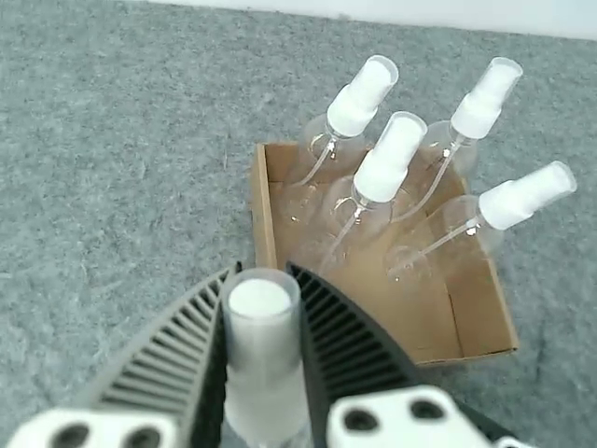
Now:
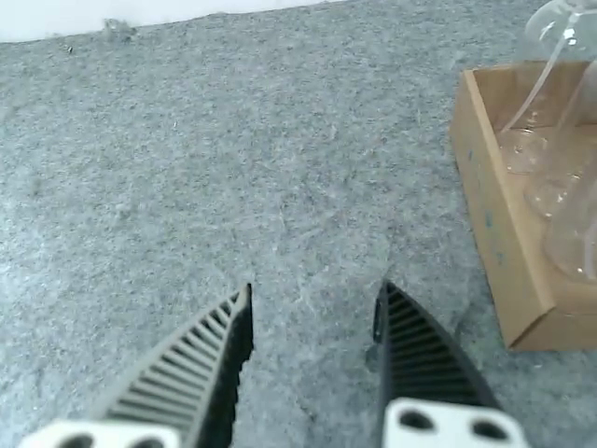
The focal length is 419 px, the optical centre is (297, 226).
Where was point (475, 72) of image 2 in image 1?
[265, 146]
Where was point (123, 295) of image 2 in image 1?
out of view
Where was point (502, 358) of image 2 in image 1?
hidden
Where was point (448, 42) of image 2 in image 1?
[261, 78]
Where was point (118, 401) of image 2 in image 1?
on the gripper
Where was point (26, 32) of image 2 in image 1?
out of view
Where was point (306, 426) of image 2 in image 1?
out of view
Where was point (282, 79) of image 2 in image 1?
[91, 96]
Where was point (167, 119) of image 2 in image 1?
out of view
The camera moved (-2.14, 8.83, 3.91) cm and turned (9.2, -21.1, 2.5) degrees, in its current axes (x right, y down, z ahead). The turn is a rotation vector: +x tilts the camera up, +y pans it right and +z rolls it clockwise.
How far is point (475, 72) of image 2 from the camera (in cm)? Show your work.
Match in image 1: (265, 146)
Lens distortion: small
Corrected for the turn = (265, 146) rotated by (-9.2, 21.1, -2.5) degrees = (420, 211)
Parallax in y = 211 − 72 = 139 px
Pixels from centre = 211 − 226 = -15 px
Depth = (focal length × move down − pixels from centre × move ahead) ÷ parallax = (419 × 8.83 − (-15) × 3.91) ÷ 139 = (3699.77 − (-58.65)) ÷ 139 = 3758.42 ÷ 139 = 27.0 cm
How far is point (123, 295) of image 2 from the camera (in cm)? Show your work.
Match in image 1: out of view, so can't triangulate
Depth ≈ 26.4 cm
